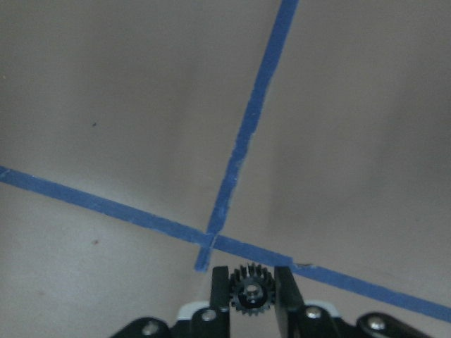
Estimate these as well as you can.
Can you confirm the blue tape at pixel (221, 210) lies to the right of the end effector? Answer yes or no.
No
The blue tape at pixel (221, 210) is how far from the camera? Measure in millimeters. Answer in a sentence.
The photo places the blue tape at pixel (221, 210) at a depth of 215 millimetres.
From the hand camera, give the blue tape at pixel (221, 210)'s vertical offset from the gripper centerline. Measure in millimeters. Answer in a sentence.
Aligning the fingers with the blue tape at pixel (221, 210), as seen in the wrist camera, takes a vertical move of 25 millimetres up.
